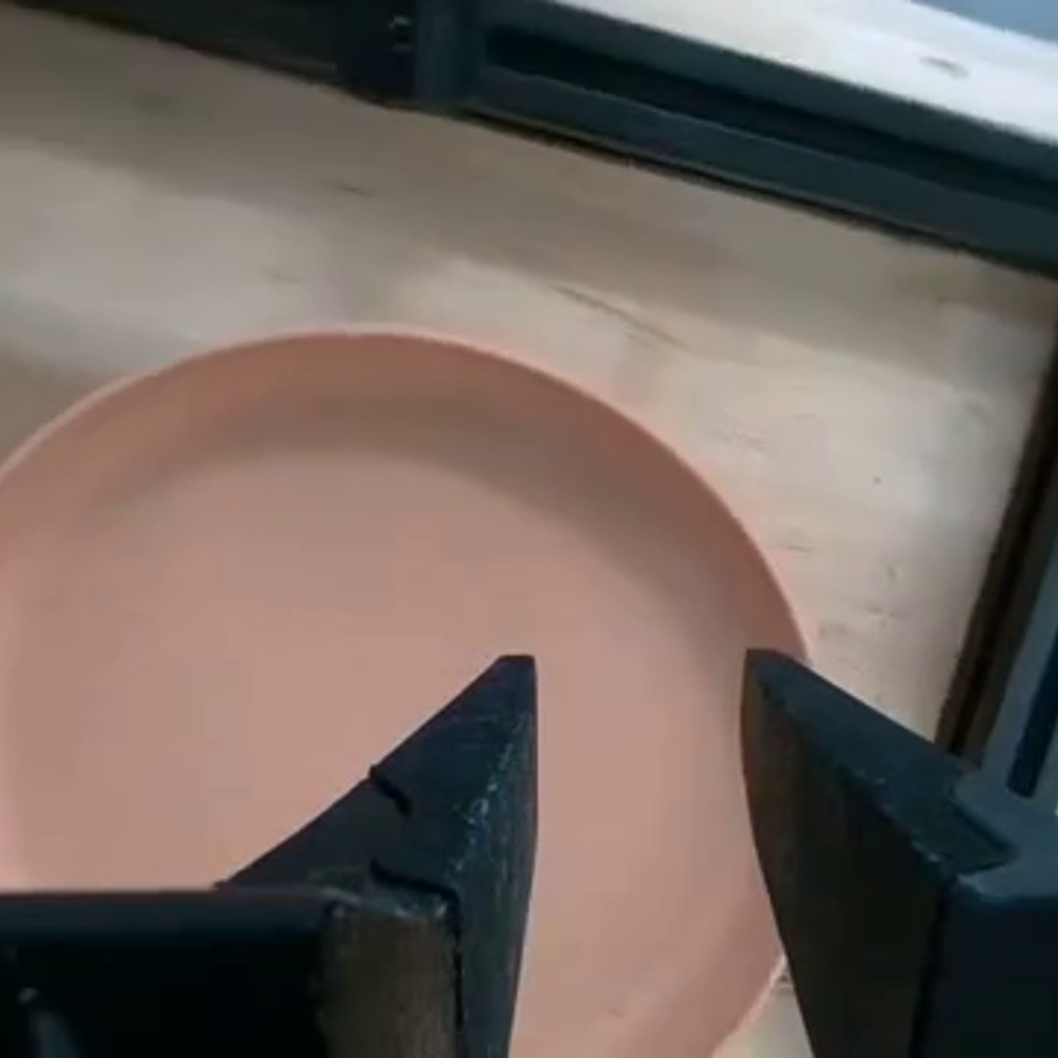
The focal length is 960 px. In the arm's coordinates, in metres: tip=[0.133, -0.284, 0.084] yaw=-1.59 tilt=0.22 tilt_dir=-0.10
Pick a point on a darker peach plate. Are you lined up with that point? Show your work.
Darker peach plate: at (271, 589)
Going straight down, the gripper lands at: (598, 558)
Gap right in the picture ≈ -0.069 m
Gap up in the picture ≈ -0.006 m
Picture right, in the arm's axes = (cos(yaw), sin(yaw)) = (cos(-1.59), sin(-1.59)) = (-0.019, -1.000)
Picture up, in the arm's axes = (-sin(yaw), cos(yaw)) = (1.000, -0.019)
Move = gap right × picture right + gap up × picture up = -0.069 × (-0.019, -1.000) + (-0.006) × (1.000, -0.019) = (-0.005, 0.069) m
New position = tip + move = (0.133, -0.284) + (-0.005, 0.069) = (0.128, -0.215) m
Distance to move = √((-0.005)² + 0.069²) = 0.069 m
Lined up (within 0.02 m)? 0.069 ≥ 0.02, so no
